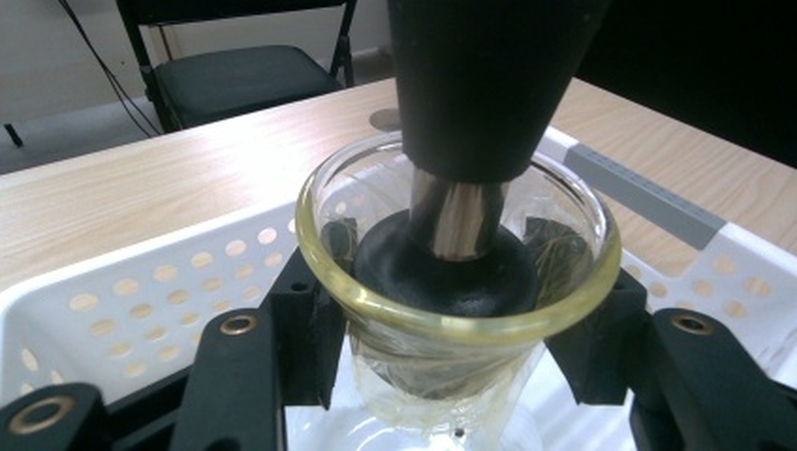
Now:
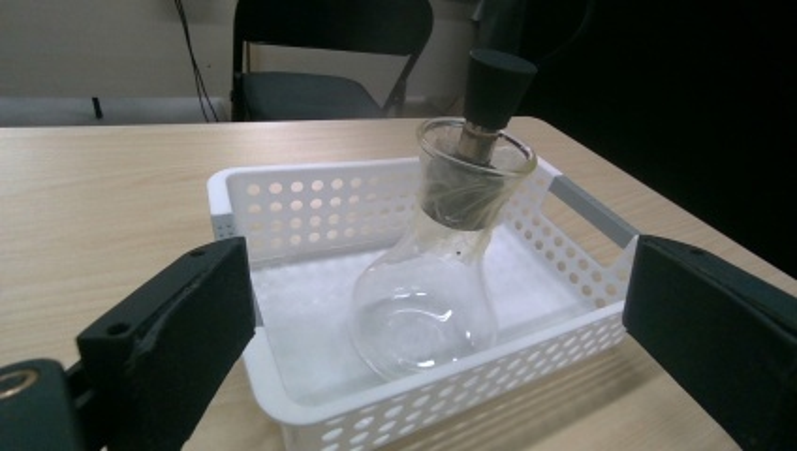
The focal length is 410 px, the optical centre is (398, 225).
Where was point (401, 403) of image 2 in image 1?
out of view
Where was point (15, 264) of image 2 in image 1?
out of view
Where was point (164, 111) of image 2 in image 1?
[92, 124]
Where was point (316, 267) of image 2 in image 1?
hidden
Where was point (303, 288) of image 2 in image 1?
hidden
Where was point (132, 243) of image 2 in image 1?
out of view
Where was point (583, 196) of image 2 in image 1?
[619, 173]
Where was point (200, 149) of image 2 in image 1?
[63, 201]
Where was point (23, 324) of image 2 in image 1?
out of view
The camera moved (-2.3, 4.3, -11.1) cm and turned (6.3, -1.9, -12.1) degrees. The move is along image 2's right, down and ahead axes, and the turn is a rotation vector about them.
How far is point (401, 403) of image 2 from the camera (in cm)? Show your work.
Match in image 1: out of view, so can't triangulate
Estimated depth ≈ 17.5 cm
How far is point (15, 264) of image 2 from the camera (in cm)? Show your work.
Match in image 1: out of view, so can't triangulate
Estimated depth ≈ 26.0 cm
